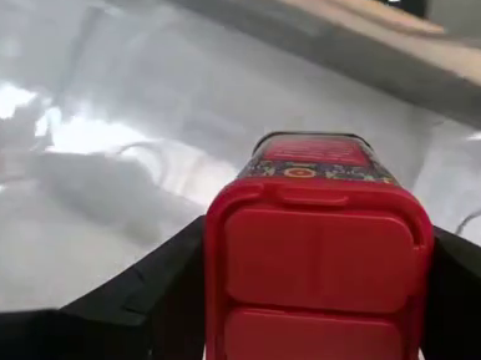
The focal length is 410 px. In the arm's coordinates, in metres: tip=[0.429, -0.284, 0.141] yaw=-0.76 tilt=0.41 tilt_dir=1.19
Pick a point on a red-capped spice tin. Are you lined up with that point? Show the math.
Red-capped spice tin: pixel (315, 263)
Spot straight below the gripper: (308, 230)
Gap right in the picture ≈ 0.003 m
Gap up in the picture ≈ -0.002 m
Picture right, in the arm's axes = (cos(yaw), sin(yaw)) = (cos(-0.76), sin(-0.76)) = (0.725, -0.689)
Picture up, in the arm's axes = (-sin(yaw), cos(yaw)) = (0.689, 0.725)
Move = gap right × picture right + gap up × picture up = 0.003 × (0.725, -0.689) + (-0.002) × (0.689, 0.725) = (0.001, -0.004) m
New position = tip + move = (0.429, -0.284) + (0.001, -0.004) = (0.430, -0.288) m
Distance to move = √(0.001² + (-0.004)²) = 0.004 m
Lined up (within 0.02 m)? 0.004 < 0.02, so yes
